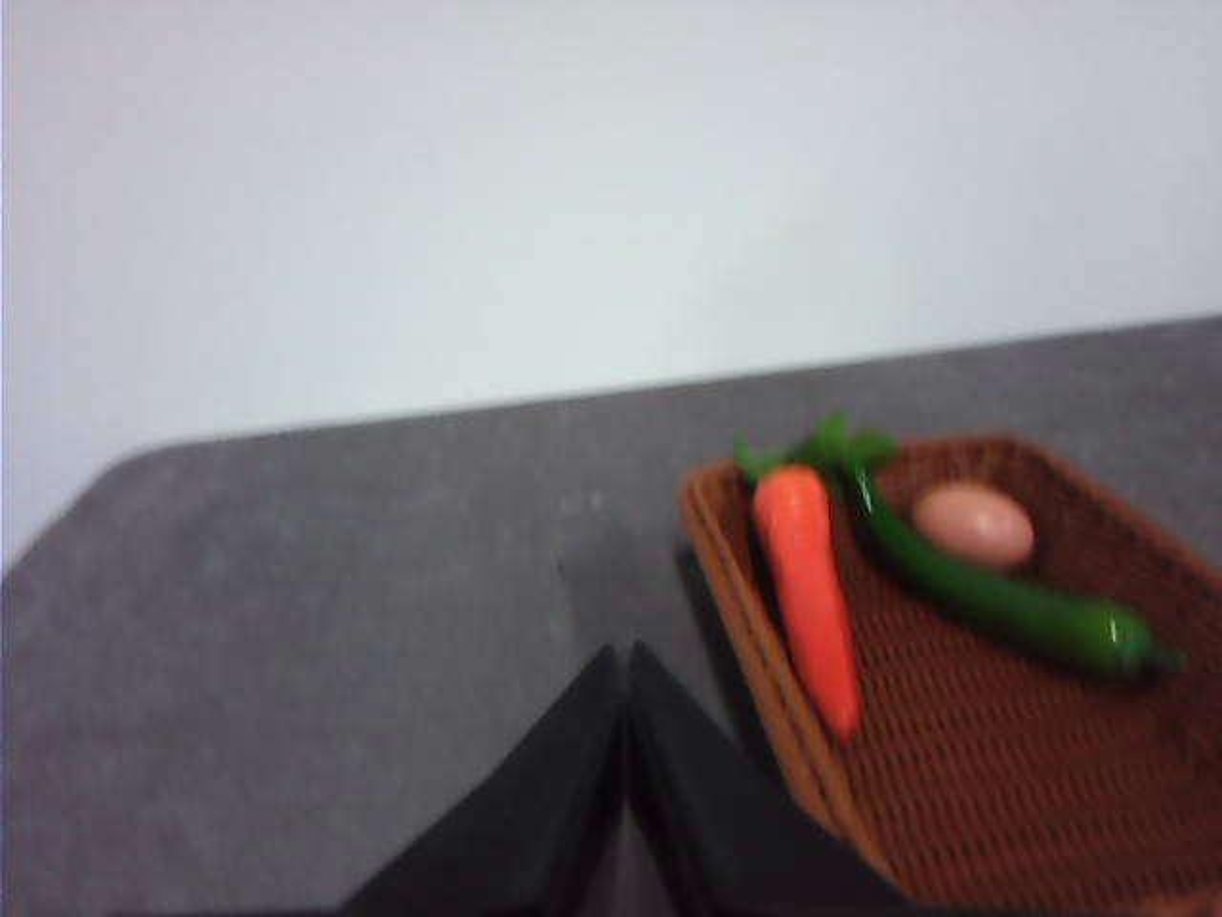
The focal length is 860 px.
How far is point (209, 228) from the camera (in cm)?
65.8
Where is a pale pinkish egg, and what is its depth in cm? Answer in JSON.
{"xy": [965, 516], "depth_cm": 43.4}
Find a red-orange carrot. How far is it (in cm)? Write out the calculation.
Position in the image: (791, 507)
Edges: (781, 607), (843, 597)
Span in pixels = sqrt((843 - 781)^2 + (607 - 597)^2) = 63 px
Actual span: about 2.8 cm
Depth = focal length * actual span / span in pixels = 860 * 2.8 / 63 = 38.2 cm
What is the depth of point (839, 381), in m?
0.75
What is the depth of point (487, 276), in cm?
70.5
